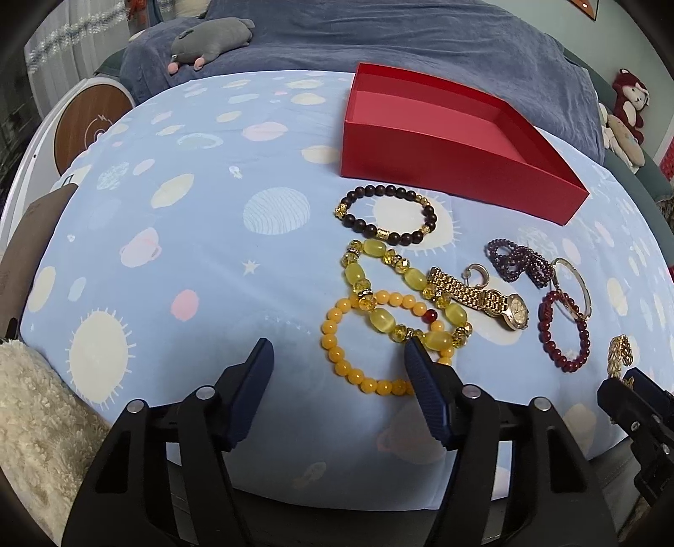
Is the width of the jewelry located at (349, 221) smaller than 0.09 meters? Yes
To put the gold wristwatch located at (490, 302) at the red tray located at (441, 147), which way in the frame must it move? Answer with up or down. up
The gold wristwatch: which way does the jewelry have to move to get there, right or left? right
